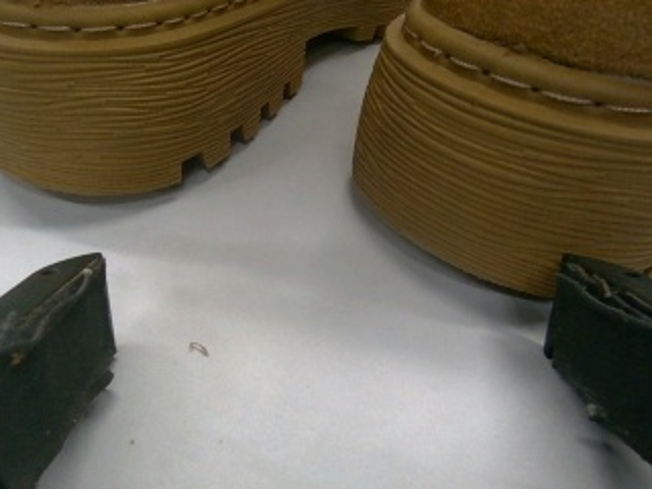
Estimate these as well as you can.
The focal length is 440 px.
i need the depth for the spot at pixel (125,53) Depth: 3.8 inches.
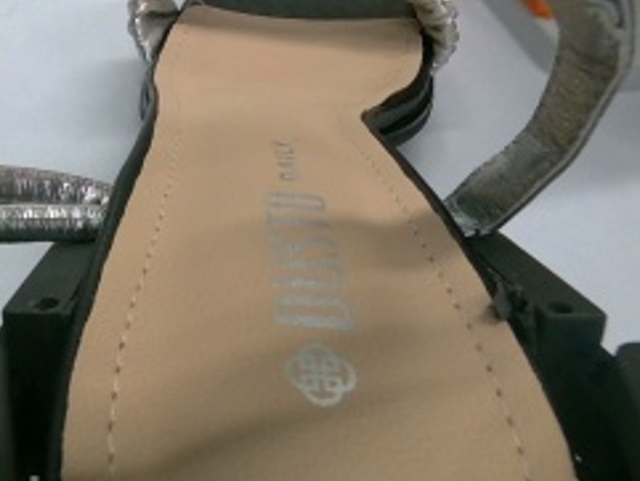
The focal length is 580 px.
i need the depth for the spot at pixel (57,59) Depth: 7.4 inches.
